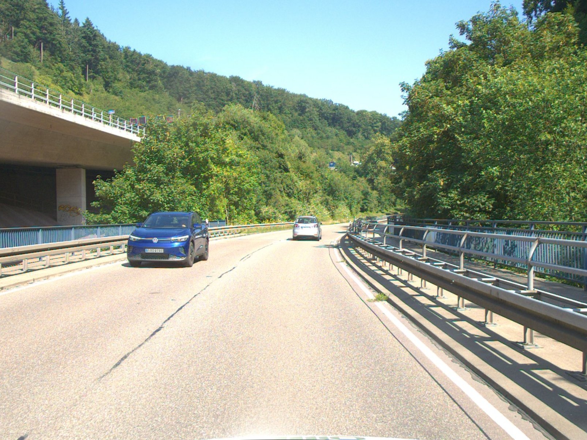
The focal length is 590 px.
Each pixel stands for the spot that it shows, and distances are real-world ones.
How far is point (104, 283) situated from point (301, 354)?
24.4 feet

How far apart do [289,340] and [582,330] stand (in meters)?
3.41

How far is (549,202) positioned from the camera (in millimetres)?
15231

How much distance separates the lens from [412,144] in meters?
25.6

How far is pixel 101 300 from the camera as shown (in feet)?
34.1

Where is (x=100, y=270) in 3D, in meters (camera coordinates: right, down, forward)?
(-5.04, 1.27, 15.46)

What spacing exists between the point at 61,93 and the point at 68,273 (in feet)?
102

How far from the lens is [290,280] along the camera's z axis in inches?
547

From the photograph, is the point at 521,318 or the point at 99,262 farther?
the point at 99,262

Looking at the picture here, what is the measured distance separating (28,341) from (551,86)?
14.3 metres

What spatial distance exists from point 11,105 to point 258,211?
145 ft

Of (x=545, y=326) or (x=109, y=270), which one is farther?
(x=109, y=270)

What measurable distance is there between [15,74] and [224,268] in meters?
25.3

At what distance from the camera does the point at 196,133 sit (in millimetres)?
41972

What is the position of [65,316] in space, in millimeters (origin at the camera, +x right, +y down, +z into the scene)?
(-3311, 1345, 8571)

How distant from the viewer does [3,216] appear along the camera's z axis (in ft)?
170

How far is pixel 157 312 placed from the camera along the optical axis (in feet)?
29.7

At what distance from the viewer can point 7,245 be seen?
13007 mm

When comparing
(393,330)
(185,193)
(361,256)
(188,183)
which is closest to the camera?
(393,330)

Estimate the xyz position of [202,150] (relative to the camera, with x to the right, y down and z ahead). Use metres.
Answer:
(-6.71, -4.87, 43.56)

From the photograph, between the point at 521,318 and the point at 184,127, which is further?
the point at 184,127

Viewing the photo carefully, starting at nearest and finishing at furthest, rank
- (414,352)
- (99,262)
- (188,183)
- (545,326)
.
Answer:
1. (545,326)
2. (414,352)
3. (99,262)
4. (188,183)

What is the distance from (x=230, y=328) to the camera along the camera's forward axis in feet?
26.3
